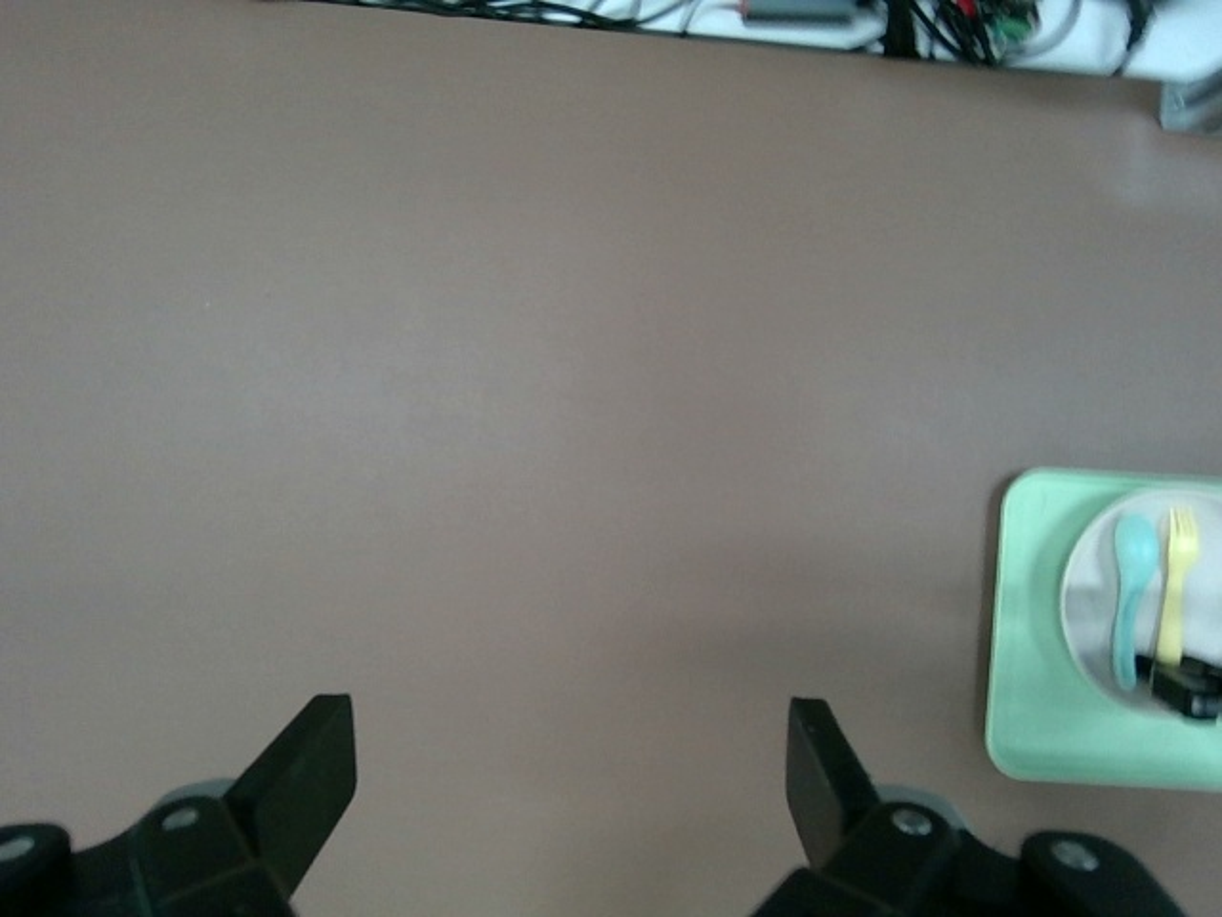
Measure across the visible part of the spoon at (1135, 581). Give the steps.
Actual size ≈ 14.6 cm
Endpoints: (1134, 686), (1137, 516)
Apparent size = √((1137 − 1134)² + (686 − 516)²) = 170 px
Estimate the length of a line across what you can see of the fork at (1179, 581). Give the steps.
Actual size ≈ 13.3 cm
Endpoints: (1171, 663), (1187, 509)
Apparent size = √((1187 − 1171)² + (663 − 509)²) = 155 px
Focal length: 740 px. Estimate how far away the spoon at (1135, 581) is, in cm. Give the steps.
Depth = focal length × actual size / apparent size = 740 × 14.6 / 170 = 63.6 cm
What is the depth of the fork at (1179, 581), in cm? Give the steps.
Depth = focal length × actual size / apparent size = 740 × 13.3 / 155 = 63.5 cm
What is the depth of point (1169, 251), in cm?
63.8
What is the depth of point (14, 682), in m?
0.61
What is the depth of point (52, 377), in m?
0.61
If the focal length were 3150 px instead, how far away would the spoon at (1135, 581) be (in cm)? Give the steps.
Depth = focal length × actual size / apparent size = 3150 × 14.6 / 170 = 270.5 cm
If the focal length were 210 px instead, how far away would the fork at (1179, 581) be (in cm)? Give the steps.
Depth = focal length × actual size / apparent size = 210 × 13.3 / 155 = 18.0 cm
